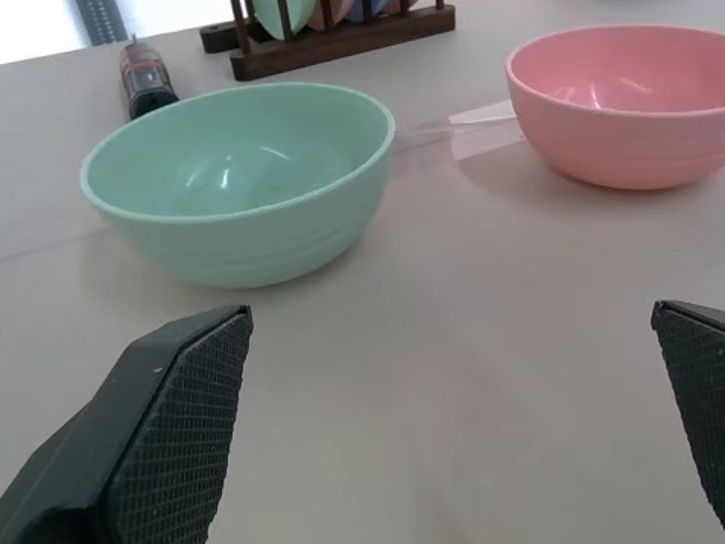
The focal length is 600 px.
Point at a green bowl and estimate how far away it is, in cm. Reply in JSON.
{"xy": [239, 178], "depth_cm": 33.5}
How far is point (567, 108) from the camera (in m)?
0.274
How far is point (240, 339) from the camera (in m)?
0.100
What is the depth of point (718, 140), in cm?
26.8
